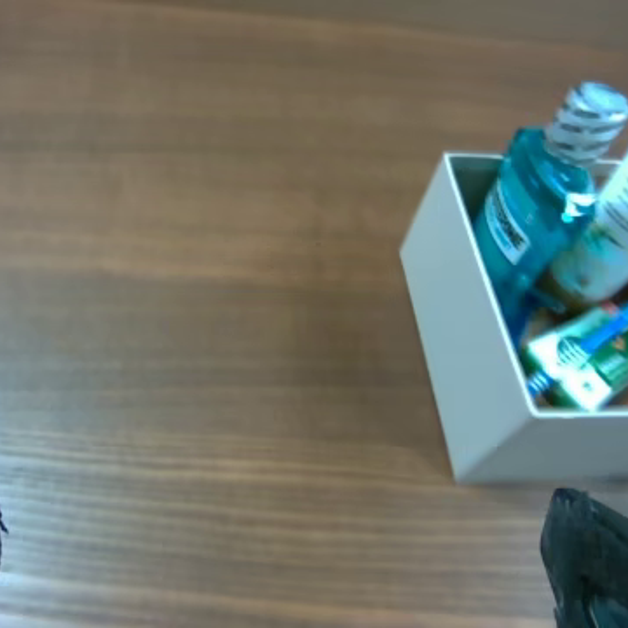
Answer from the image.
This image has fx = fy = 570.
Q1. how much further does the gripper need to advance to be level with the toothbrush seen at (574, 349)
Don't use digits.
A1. ten inches

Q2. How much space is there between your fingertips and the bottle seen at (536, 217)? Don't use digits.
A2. eleven inches

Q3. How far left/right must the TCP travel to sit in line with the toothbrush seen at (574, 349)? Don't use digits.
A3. right: eight inches

